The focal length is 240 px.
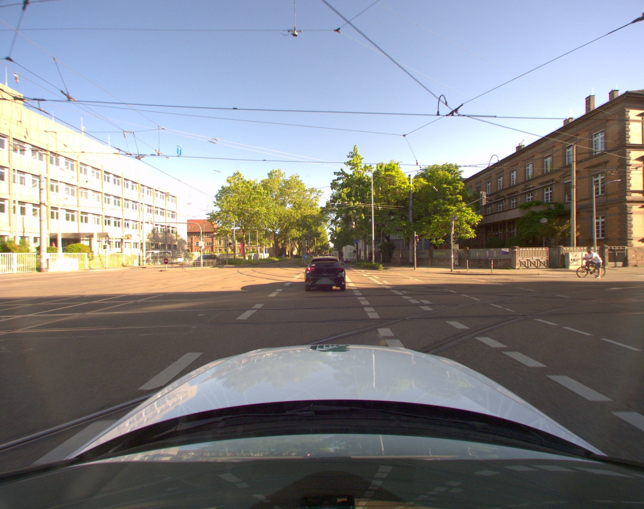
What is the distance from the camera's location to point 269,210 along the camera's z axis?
41.1 metres

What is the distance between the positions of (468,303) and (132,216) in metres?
72.1

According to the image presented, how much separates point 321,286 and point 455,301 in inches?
177

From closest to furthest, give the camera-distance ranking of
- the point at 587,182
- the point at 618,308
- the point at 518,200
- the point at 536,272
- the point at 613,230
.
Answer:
the point at 618,308 < the point at 536,272 < the point at 613,230 < the point at 587,182 < the point at 518,200

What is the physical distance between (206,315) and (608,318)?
960cm

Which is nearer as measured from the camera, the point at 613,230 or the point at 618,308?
the point at 618,308

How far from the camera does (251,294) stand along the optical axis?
31.2 feet

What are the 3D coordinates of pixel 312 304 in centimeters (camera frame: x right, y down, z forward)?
(-44, 155, 735)

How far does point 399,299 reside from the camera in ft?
25.6

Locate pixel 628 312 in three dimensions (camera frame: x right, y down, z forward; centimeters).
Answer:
(752, 145, 600)

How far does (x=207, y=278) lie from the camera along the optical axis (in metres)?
16.6

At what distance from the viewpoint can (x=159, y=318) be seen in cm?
618

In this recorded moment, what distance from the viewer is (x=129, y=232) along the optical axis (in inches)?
2234

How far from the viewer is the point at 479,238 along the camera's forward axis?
3928 cm

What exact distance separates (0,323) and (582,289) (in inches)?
738

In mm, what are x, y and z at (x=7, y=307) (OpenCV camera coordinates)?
(-10737, 1812, 8113)

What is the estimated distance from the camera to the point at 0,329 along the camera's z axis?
5559 mm

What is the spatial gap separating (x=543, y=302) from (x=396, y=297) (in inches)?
167

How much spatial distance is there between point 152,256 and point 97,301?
47590 mm

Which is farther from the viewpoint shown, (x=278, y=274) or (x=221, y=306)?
(x=278, y=274)

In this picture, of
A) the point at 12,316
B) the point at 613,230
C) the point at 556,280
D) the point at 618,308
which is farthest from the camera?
the point at 613,230

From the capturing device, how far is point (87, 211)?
154 ft

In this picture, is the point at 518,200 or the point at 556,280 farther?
the point at 518,200
